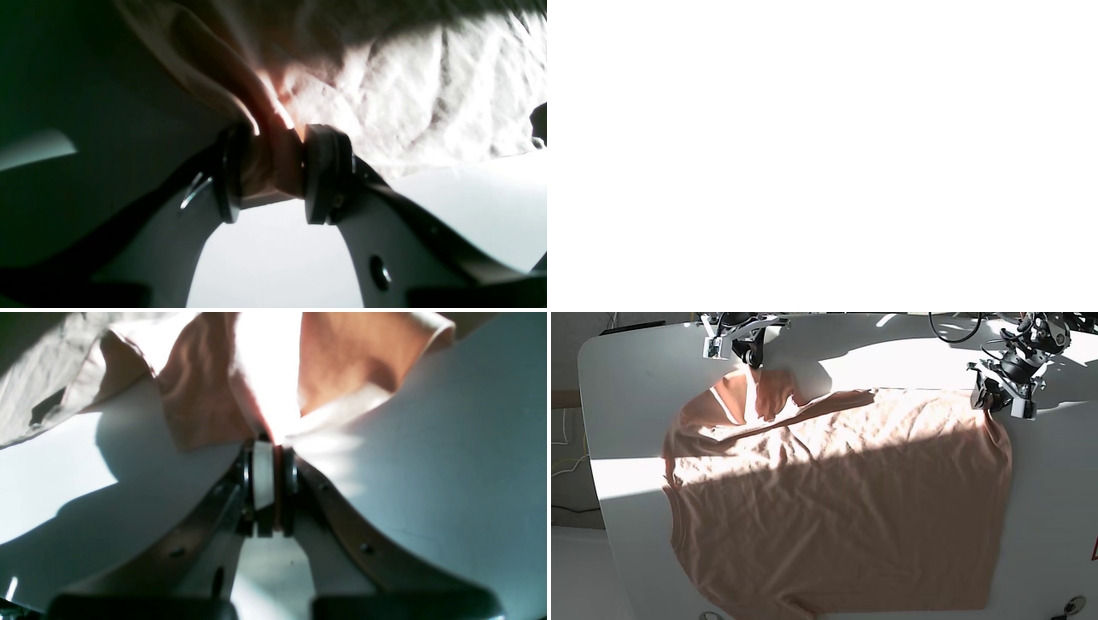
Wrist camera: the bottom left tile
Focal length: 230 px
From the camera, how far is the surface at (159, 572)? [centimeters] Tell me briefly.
The range from the camera to the surface at (159, 572) is 5.2 centimeters.
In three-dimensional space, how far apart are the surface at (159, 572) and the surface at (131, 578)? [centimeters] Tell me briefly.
Taking depth into account, the surface at (159, 572) and the surface at (131, 578) are 0.5 centimeters apart.
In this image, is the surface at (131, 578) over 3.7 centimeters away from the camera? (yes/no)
yes
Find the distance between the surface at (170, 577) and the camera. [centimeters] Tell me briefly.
The estimated depth of the surface at (170, 577) from the camera is 5.0 centimeters.
